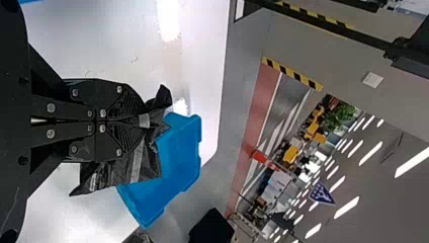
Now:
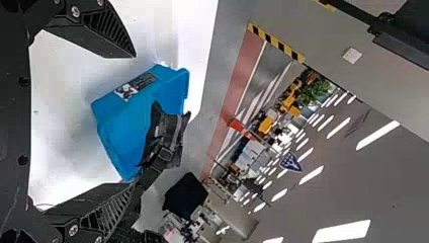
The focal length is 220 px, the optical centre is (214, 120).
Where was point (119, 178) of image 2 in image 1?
[137, 225]
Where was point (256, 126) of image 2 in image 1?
[280, 155]
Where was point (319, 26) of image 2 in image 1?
[333, 54]
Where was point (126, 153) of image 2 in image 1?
[144, 197]
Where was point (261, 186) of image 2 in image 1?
[292, 221]
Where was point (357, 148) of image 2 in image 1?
[396, 174]
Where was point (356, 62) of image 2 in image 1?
[378, 86]
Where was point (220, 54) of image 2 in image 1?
[236, 88]
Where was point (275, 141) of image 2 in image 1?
[302, 170]
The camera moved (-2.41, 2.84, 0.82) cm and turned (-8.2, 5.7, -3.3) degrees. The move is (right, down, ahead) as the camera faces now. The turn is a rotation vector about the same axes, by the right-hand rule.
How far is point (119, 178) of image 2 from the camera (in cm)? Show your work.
In image 1: (137, 225)
Lens distortion: small
Corrected for the turn = (137, 225) rotated by (8.2, -5.7, 3.3) degrees = (111, 187)
Parallax in y = 187 - 178 = 9 px, too small to triangulate
Depth ~ 73.9 cm
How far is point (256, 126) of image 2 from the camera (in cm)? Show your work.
In image 1: (280, 155)
Lens distortion: small
Corrected for the turn = (280, 155) rotated by (8.2, -5.7, 3.3) degrees = (255, 126)
Parallax in x = 255 - 256 = -1 px, too small to triangulate
Depth ~ 831.7 cm
